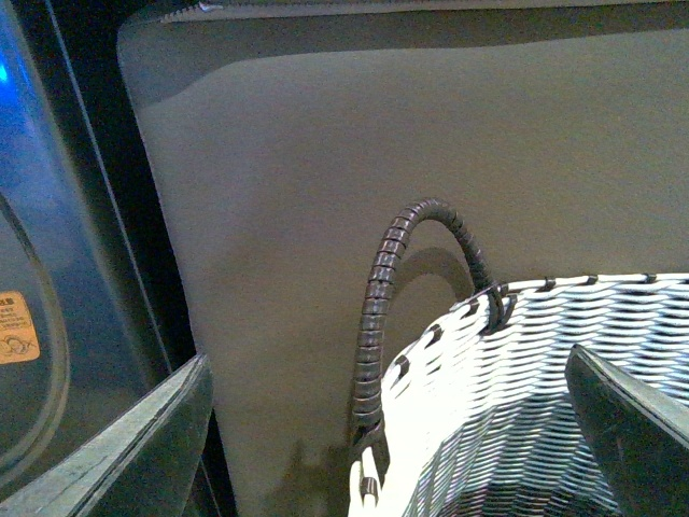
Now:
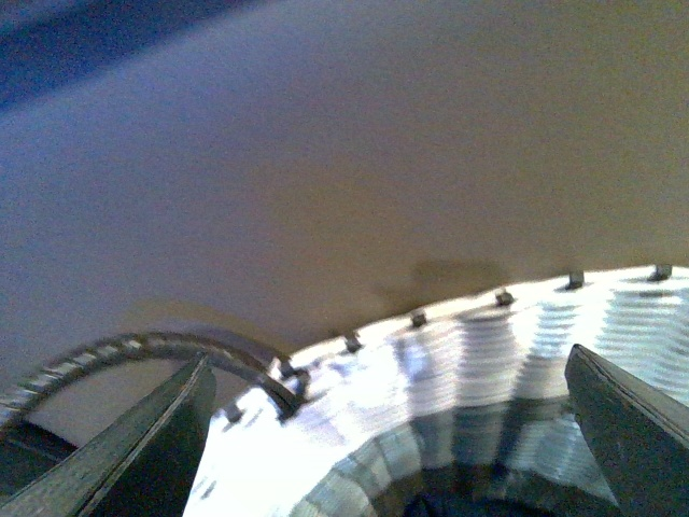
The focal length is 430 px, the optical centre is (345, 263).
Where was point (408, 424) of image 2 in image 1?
[521, 405]
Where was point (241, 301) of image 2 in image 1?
[480, 227]
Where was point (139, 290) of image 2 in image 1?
[419, 194]
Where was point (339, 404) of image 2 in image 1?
[509, 344]
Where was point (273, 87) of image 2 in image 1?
[603, 71]
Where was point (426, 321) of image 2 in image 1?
[598, 281]
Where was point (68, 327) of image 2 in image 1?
[338, 215]
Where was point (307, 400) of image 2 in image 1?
[506, 320]
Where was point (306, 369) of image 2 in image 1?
[517, 291]
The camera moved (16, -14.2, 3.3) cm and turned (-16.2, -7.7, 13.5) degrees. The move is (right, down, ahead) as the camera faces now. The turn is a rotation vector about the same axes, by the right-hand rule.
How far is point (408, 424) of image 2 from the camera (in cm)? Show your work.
In image 1: (521, 405)
Lens distortion: small
Corrected for the turn = (521, 405) rotated by (16.2, 7.7, -13.5) degrees = (600, 232)
Disparity in x = 600 - 408 = 192 px
Pixels from centre = 600 - 345 = 255 px
Depth = (focal length * move right - pixels from centre * move ahead) / disparity = (430 * 16 - 255 * 3.3) / 192 = (6880 - 841.5) / 192 = 6038.5 / 192 = 31.5 cm
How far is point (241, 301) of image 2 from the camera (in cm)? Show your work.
In image 1: (480, 227)
Lens distortion: small
Corrected for the turn = (480, 227) rotated by (16.2, 7.7, -13.5) degrees = (531, 50)
Disparity in x = 531 - 241 = 290 px
Pixels from centre = 531 - 345 = 186 px
Depth = (focal length * move right - pixels from centre * move ahead) / disparity = (430 * 16 - 186 * 3.3) / 290 = (6880 - 613.8) / 290 = 6266.2 / 290 = 21.6 cm
